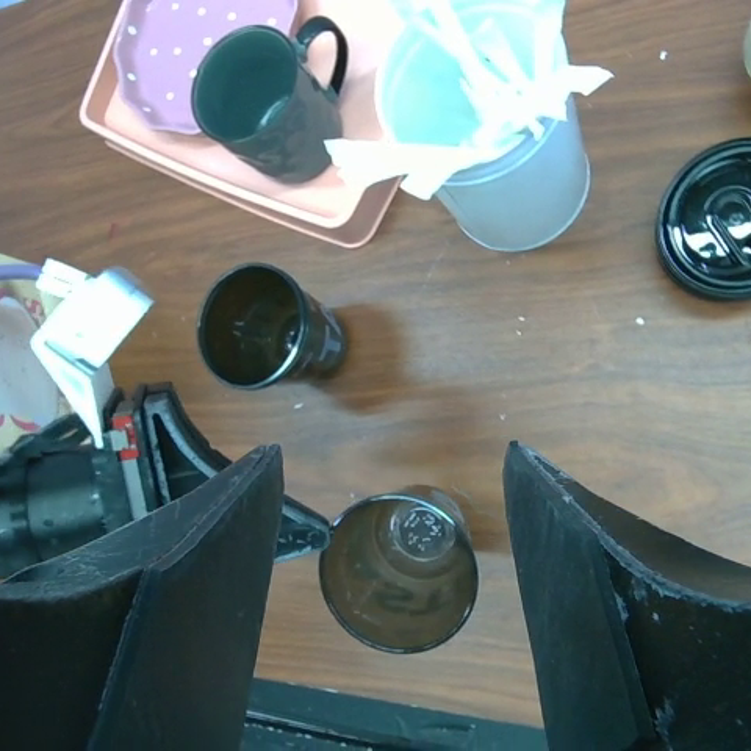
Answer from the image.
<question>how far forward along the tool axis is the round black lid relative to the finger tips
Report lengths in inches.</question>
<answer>9.0 inches</answer>
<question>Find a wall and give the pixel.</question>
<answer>No wall in view</answer>
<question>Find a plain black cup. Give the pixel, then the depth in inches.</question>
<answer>(265, 324), 19.4 inches</answer>
